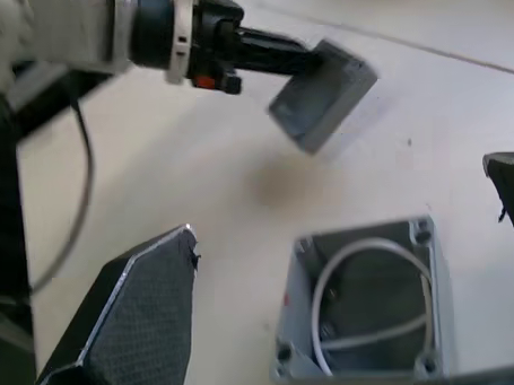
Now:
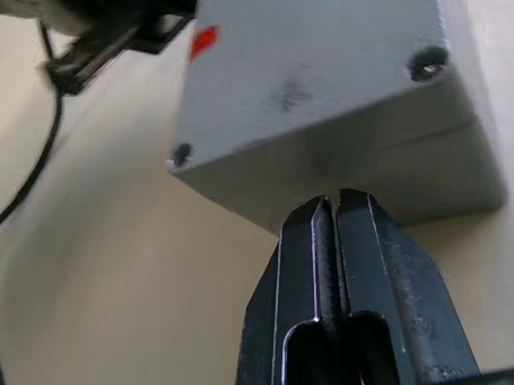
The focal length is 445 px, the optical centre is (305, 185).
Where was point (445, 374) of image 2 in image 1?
on the gripper
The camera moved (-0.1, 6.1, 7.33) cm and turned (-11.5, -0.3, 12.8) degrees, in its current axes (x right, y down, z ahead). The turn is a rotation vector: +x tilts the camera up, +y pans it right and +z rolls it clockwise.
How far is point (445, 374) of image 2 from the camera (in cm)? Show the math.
Match in image 1: it moves with the camera, so can't triangulate
Depth ~ 5.7 cm
